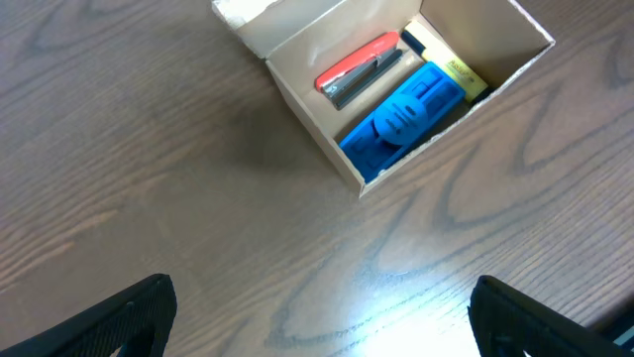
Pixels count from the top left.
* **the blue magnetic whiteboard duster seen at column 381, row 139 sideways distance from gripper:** Right: 2.5in
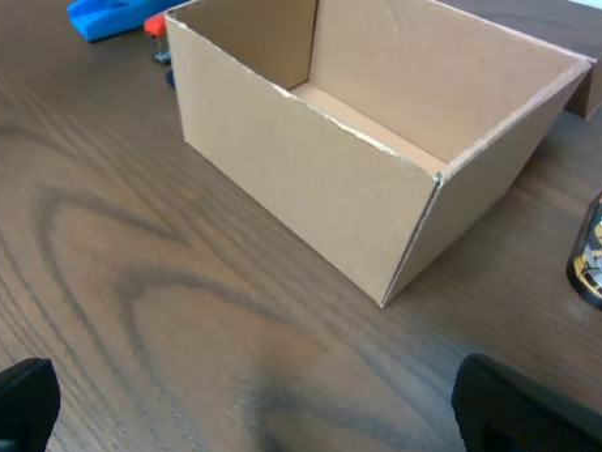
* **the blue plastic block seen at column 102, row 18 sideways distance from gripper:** Left: 5.8in
